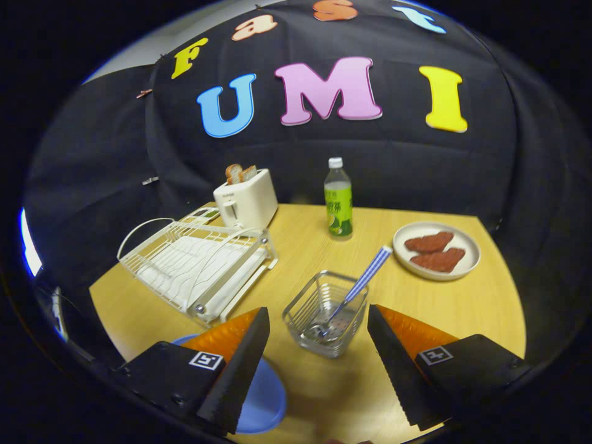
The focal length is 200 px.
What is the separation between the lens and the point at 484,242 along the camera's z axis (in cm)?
33.2

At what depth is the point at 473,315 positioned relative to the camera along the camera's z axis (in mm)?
189

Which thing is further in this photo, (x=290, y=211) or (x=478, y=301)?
(x=290, y=211)

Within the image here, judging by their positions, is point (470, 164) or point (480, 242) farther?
point (470, 164)

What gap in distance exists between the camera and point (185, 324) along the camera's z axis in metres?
0.294

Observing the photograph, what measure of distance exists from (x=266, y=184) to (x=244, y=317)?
1.741 feet

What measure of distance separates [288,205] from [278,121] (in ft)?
1.188

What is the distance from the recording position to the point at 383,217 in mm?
541

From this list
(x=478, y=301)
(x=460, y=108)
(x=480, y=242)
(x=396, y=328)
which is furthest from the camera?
(x=460, y=108)

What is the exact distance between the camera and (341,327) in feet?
0.823

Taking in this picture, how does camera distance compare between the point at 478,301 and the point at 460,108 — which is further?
the point at 460,108

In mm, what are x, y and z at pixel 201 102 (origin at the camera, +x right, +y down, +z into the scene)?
(-452, -627, 694)

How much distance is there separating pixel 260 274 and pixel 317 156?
49.8 cm

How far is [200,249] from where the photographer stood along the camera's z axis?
0.536 metres

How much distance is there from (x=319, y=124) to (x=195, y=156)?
0.634 metres

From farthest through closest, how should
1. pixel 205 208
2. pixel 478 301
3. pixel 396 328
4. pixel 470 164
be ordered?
pixel 205 208 → pixel 470 164 → pixel 478 301 → pixel 396 328

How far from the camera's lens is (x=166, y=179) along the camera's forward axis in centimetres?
97.6

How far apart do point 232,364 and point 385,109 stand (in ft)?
2.376

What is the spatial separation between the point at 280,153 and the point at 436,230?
59.6 cm

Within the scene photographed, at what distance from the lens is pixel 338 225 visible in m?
0.453

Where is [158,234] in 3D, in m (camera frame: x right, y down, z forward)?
(-0.438, 0.037, 0.532)

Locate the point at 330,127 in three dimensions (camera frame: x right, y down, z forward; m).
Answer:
(0.105, -0.366, 0.602)

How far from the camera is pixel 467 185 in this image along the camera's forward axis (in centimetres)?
51.2
